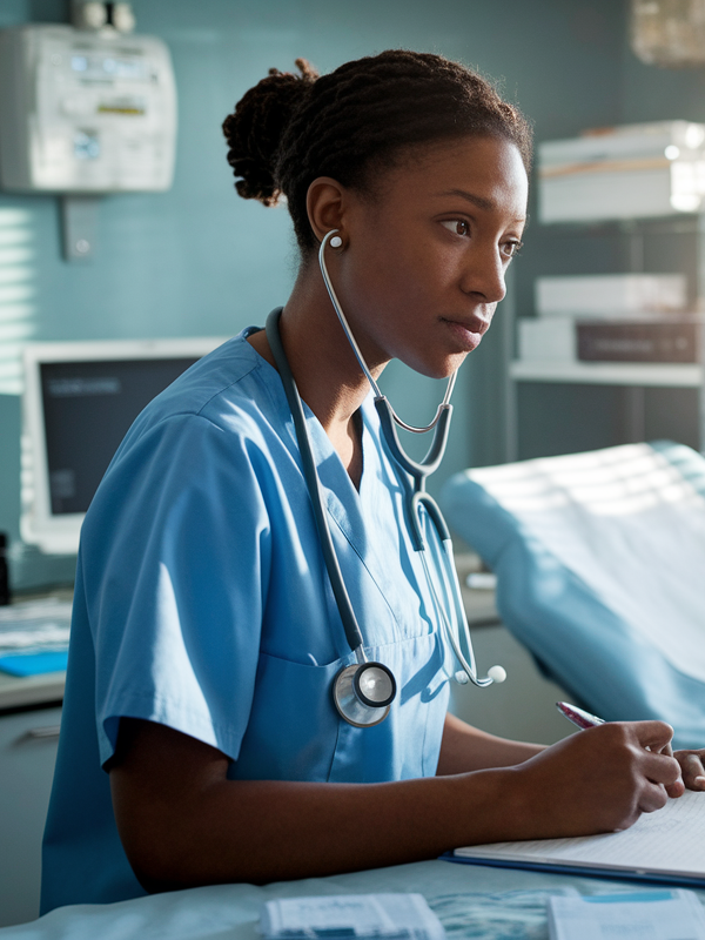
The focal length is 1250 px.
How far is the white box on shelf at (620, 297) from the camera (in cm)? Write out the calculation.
Edges: (535, 297), (686, 293)
True span ≈ 36.0 cm
Apparent span = √((686 − 535)² + (297 − 293)²) = 151 px
Depth = focal length × true span ÷ apparent span = 1250 × 36.0 ÷ 151 = 298.0 cm
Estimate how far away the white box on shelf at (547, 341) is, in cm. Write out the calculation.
Edges: (518, 338), (575, 338)
True span ≈ 14.2 cm
Apparent span = 575 − 518 = 57 px
Depth = focal length × true span ÷ apparent span = 1250 × 14.2 ÷ 57 = 311.4 cm
